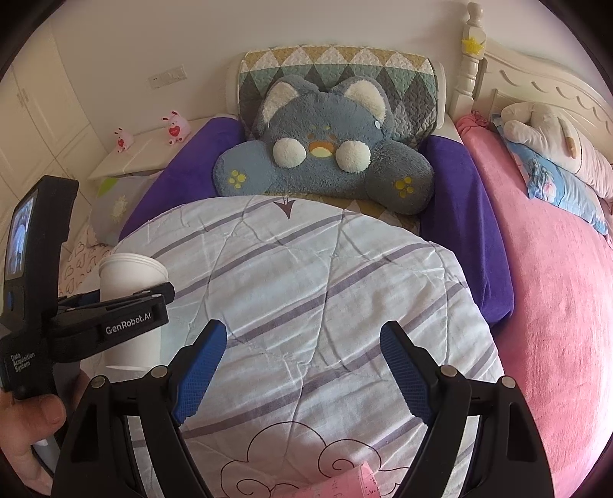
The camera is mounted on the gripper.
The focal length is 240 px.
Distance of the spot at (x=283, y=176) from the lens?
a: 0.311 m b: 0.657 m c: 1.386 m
b: 0.657 m

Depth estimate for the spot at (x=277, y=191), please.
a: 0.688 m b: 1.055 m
a: 0.688 m

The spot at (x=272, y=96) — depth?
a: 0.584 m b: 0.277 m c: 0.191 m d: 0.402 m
a: 0.584 m

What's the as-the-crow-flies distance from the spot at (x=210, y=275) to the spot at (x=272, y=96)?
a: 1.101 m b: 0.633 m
b: 0.633 m

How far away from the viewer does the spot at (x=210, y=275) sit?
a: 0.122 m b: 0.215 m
b: 0.215 m

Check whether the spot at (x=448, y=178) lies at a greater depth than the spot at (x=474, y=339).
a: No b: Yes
b: Yes

